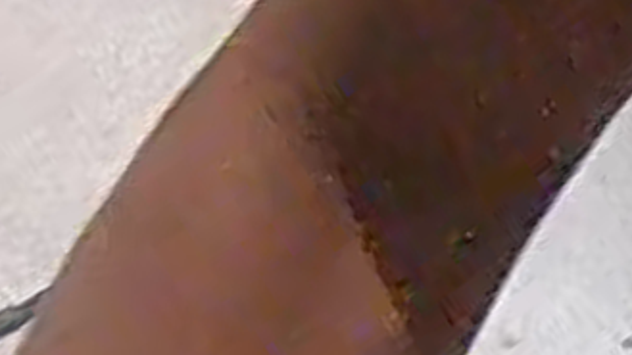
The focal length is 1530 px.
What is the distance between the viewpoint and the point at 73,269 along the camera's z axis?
1.107ft

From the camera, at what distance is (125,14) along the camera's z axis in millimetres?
758

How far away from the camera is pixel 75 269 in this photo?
33.7 cm

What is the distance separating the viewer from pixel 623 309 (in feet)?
1.916
